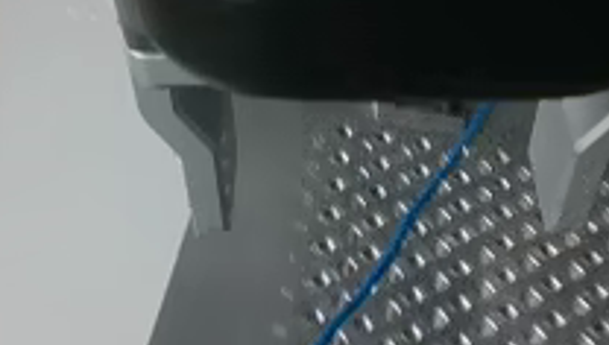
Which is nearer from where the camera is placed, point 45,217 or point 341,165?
point 45,217

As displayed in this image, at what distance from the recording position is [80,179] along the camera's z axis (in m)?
0.430

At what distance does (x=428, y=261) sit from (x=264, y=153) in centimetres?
10.0

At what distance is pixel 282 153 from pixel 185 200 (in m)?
0.053

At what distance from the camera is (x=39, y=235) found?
1.302 ft

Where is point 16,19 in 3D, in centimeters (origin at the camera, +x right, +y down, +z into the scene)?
(-17.4, -9.3, 54.1)

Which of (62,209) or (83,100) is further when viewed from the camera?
(83,100)

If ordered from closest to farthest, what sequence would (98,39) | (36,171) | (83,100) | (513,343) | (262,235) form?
1. (513,343)
2. (262,235)
3. (36,171)
4. (83,100)
5. (98,39)

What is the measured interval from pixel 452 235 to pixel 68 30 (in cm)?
27.2

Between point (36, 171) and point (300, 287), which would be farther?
point (36, 171)

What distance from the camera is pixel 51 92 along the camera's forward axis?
0.482 m

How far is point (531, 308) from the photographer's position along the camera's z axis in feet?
1.237

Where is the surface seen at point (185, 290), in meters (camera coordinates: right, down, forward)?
(-0.049, 0.049, 0.368)

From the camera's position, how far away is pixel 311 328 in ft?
1.176

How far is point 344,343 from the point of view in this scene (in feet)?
1.170

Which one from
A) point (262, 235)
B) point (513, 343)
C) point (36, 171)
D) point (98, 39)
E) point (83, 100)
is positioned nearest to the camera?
point (513, 343)

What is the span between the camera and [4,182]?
0.423 m

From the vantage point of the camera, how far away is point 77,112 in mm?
471

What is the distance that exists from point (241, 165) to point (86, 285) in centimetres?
9.5

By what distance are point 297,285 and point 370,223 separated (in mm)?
54

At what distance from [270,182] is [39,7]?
9.00 inches

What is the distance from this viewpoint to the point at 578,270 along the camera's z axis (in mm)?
398

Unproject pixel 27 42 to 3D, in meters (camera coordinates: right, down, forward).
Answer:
(-0.160, -0.076, 0.519)
